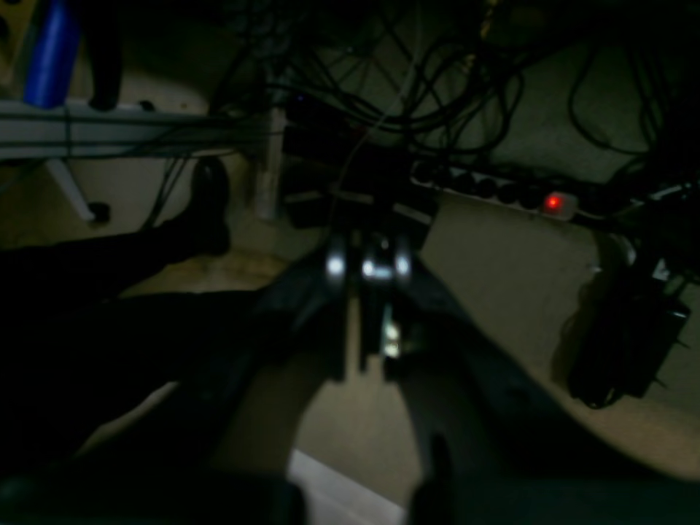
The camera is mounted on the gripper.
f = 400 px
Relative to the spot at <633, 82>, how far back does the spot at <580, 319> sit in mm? 163 millimeters
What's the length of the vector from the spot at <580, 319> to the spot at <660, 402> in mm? 237 millimeters
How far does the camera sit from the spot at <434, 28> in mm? 761 millimeters
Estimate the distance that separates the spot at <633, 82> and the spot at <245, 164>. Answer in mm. 843 millimeters
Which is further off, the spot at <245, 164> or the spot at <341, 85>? The spot at <245, 164>
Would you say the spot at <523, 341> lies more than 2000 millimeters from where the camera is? No
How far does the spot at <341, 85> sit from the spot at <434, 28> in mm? 219 millimeters
